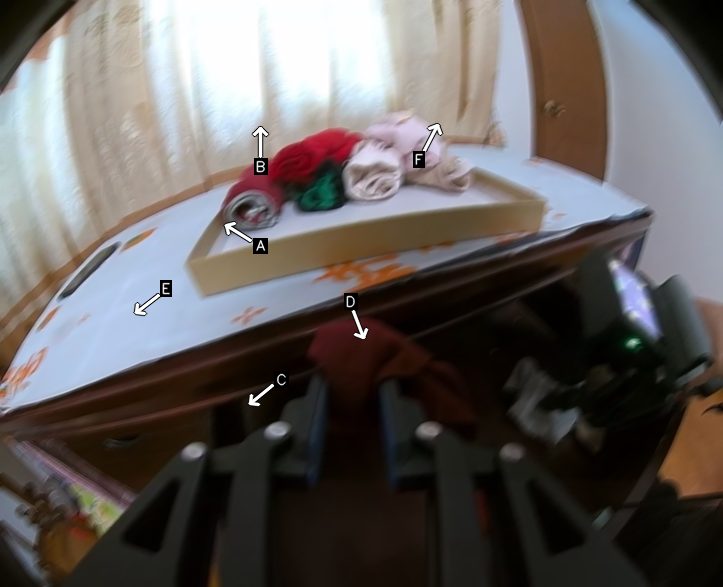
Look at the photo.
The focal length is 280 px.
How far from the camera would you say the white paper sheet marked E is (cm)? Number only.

17.9

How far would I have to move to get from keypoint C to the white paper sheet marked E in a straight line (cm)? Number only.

15.9

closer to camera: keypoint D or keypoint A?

keypoint D

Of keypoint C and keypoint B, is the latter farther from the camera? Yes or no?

Yes.

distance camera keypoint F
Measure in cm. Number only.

61.0

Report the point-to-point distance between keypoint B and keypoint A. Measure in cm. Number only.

40.2

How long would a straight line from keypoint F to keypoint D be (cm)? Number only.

74.9

